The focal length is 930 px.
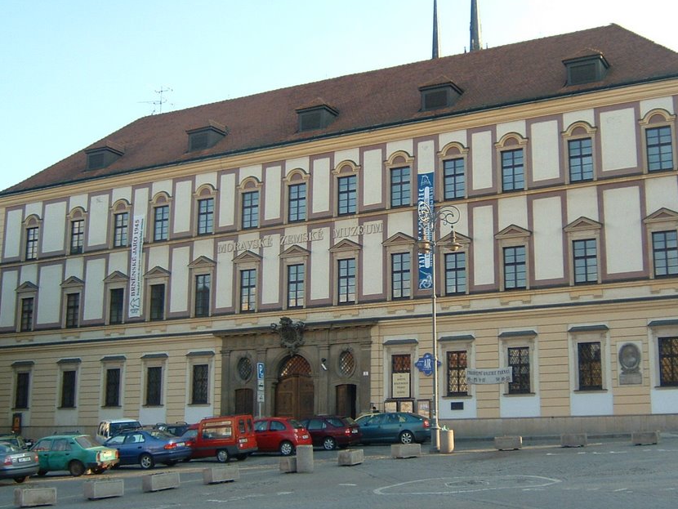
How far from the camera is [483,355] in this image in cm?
4262

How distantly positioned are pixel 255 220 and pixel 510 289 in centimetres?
1499

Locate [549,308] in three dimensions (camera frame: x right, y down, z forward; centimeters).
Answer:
(936, 240, 4126)

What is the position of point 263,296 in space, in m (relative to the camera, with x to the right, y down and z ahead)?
(-3.96, 2.23, 49.04)

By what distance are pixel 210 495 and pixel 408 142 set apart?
27061 mm

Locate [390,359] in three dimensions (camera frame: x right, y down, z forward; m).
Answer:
(2.51, 5.09, 44.95)

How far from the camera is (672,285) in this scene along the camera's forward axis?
38796 mm

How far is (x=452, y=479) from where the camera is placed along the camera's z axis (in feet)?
77.0

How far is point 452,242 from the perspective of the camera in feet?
109

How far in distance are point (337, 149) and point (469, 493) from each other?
99.7 feet

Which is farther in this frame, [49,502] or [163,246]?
[163,246]

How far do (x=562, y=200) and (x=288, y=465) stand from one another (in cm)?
2008

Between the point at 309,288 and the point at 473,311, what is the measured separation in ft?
29.8

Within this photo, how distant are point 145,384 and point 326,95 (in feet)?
63.9

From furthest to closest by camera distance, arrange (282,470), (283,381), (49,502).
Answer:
(283,381), (282,470), (49,502)

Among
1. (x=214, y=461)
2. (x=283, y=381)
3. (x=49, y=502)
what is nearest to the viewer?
(x=49, y=502)

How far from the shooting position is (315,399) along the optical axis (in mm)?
46588

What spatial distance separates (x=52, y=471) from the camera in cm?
3317

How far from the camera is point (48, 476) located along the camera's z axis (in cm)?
3317

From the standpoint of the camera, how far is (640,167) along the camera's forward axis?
132 feet

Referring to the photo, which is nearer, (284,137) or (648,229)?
(648,229)

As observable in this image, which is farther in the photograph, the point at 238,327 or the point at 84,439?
the point at 238,327

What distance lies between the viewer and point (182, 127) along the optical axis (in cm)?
5934
